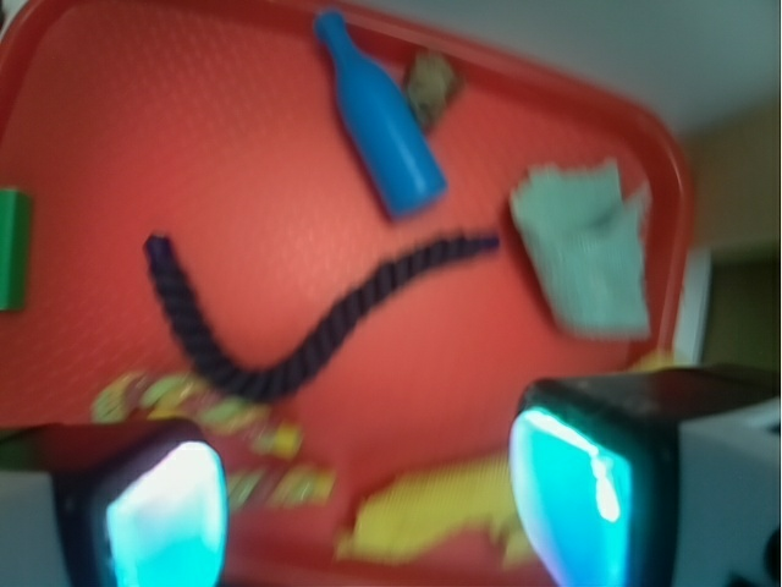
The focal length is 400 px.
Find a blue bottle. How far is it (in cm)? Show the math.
Position in the image: (381, 116)
Edge pixels: (345, 124), (403, 95)
Span in the image = sqrt((403 - 345)**2 + (124 - 95)**2) = 65 px
Physical span ~ 3.2 cm
Depth = focal length * physical span / span in the image = 400 * 3.2 / 65 = 19.7 cm
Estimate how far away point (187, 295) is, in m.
0.20
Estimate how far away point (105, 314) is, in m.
0.20
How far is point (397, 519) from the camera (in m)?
0.20
